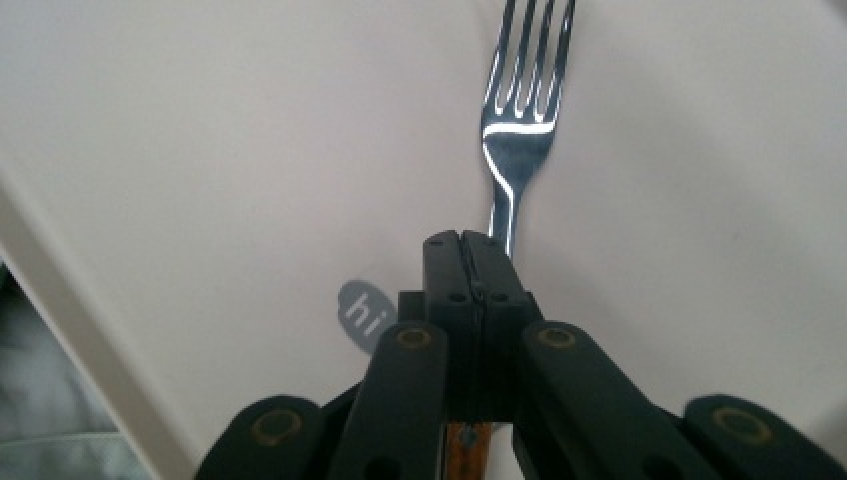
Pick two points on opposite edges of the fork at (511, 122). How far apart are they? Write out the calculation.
True span ≈ 2.4 cm
Endpoints: (483, 117), (553, 131)
Span in the image = √((553 - 483)² + (131 - 117)²) = 71 px
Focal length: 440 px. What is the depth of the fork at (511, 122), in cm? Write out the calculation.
Distance = focal length · true span / span in the image = 440 · 2.4 / 71 = 14.9 cm
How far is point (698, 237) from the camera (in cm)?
13.8
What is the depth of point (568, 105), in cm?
14.4
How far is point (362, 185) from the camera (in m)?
0.150
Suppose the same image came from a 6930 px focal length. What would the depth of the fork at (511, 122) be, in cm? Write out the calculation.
Distance = focal length · true span / span in the image = 6930 · 2.4 / 71 = 234.3 cm
